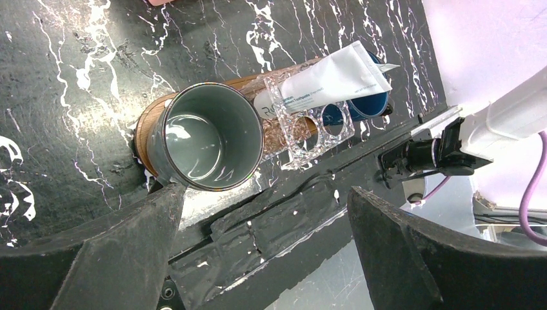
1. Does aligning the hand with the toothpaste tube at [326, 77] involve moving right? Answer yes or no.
Yes
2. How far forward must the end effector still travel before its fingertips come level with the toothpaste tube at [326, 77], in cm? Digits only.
11.9
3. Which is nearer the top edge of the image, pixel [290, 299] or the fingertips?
The fingertips
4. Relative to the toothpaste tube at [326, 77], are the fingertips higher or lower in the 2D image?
Lower
